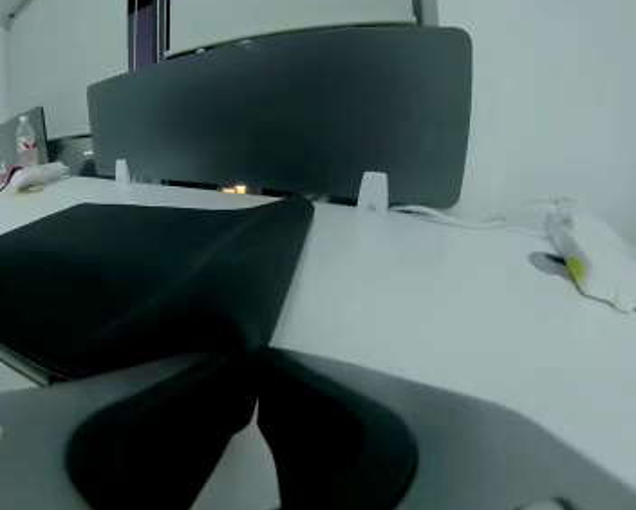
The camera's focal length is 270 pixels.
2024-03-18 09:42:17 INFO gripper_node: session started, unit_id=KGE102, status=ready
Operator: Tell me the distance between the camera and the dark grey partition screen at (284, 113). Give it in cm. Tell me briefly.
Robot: Its depth is about 35.7 centimetres.
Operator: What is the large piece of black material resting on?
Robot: The white desk
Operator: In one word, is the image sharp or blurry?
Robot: Blurry
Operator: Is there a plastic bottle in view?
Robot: Yes, there is.
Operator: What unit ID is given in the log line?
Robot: The unit ID is KGE102.
